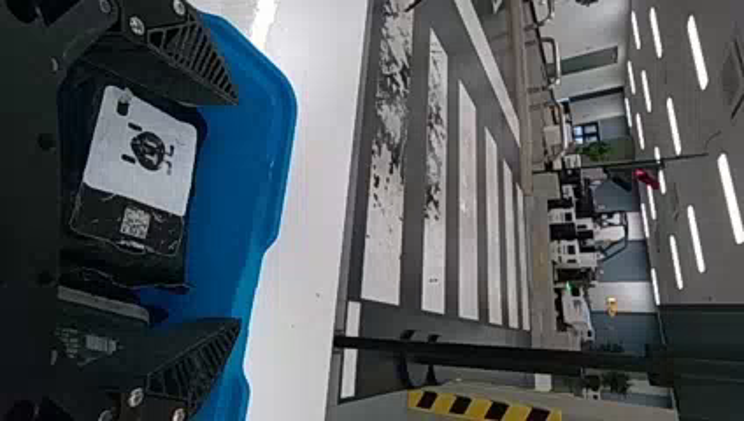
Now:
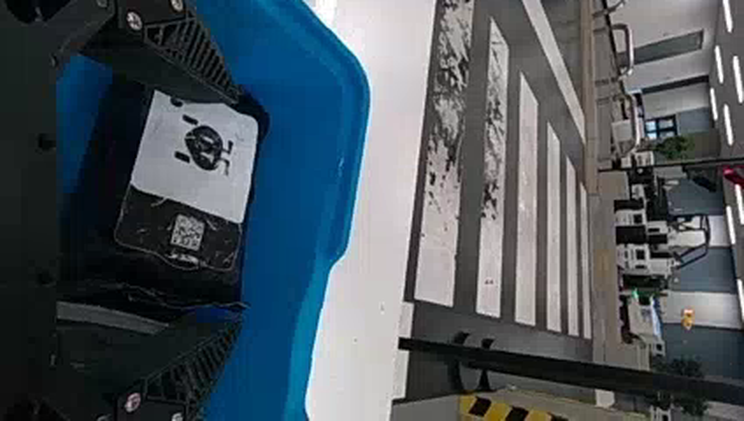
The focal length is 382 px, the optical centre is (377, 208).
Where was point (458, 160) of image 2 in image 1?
[401, 163]
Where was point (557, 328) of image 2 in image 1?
[498, 322]
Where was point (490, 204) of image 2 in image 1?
[432, 205]
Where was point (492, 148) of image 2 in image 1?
[433, 151]
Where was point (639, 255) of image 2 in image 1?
[570, 250]
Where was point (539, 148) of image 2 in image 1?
[478, 151]
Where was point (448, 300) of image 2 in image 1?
[394, 299]
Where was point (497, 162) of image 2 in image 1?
[438, 165]
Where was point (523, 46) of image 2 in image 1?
[461, 55]
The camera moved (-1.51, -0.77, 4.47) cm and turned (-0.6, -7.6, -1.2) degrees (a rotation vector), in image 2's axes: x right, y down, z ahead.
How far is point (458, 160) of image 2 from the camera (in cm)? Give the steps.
Same point in image 1: (401, 163)
Lens distortion: small
Corrected for the turn = (401, 163) rotated by (0.6, 7.6, 1.2) degrees = (454, 159)
Parallax in x = 454 - 458 = -4 px, too small to triangulate
Depth ≈ 225.6 cm
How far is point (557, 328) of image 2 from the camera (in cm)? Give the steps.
Same point in image 1: (498, 322)
Lens distortion: small
Corrected for the turn = (498, 322) rotated by (0.6, 7.6, 1.2) degrees = (553, 327)
Parallax in x = 553 - 557 = -4 px, too small to triangulate
Depth ≈ 367.9 cm
